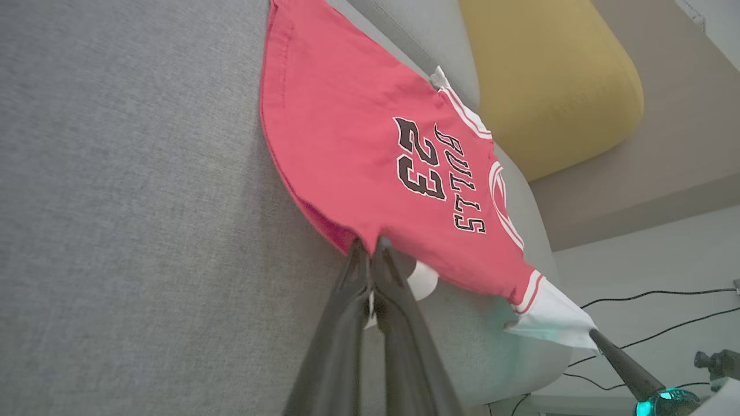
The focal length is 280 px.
<question>In three-dimensional space, how far apart are the spot at pixel [176, 244] and the spot at pixel [225, 112]?
1) 18.4 centimeters
2) 9.0 centimeters</question>
<answer>2</answer>
<question>Who's closer to the camera, the spot at pixel [601, 122] or the spot at pixel [354, 143]?
1) the spot at pixel [354, 143]
2) the spot at pixel [601, 122]</question>
<answer>1</answer>
<question>In three-dimensional space, how far apart are the spot at pixel [354, 143] and the spot at pixel [479, 25]?
1) 171.4 centimeters
2) 35.6 centimeters
3) 101.5 centimeters
4) 60.1 centimeters</question>
<answer>3</answer>
<question>How far is the spot at pixel [479, 25] from me, looking through this camera?
1) 58.2 centimeters
2) 35.3 centimeters
3) 96.0 centimeters</question>
<answer>3</answer>
<question>Taking 31 centimeters as the threshold, is the spot at pixel [520, 385] beyond it from the camera?
1) Yes
2) No</question>
<answer>1</answer>
